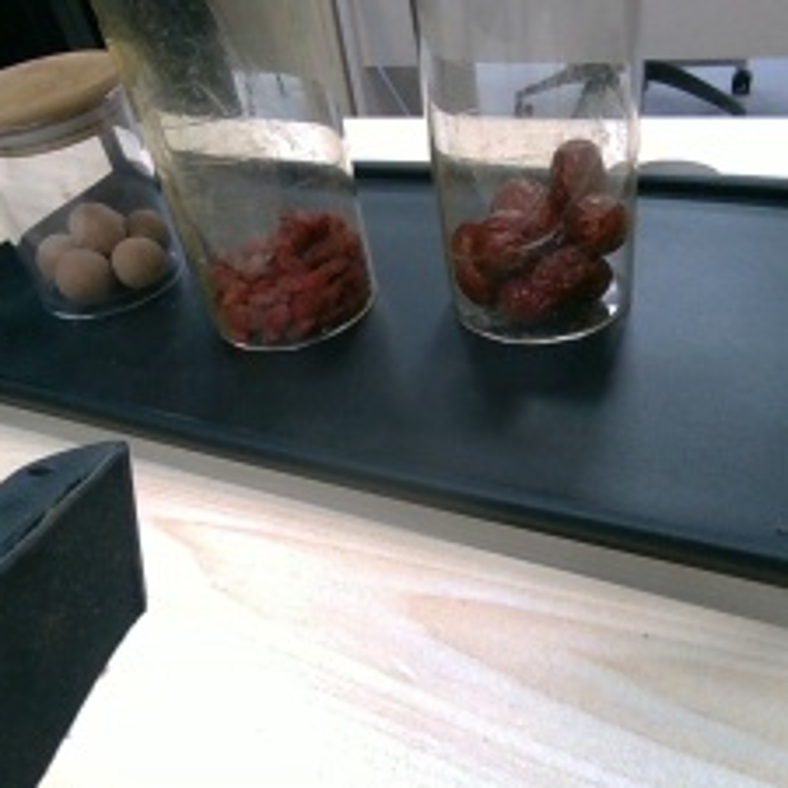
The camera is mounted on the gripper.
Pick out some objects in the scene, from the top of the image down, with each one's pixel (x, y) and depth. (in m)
1. office chair: [597, 78]; 0.206 m
2. glass jar with goji berries: [239, 103]; 0.224 m
3. glass jar with goji berries: [530, 110]; 0.208 m

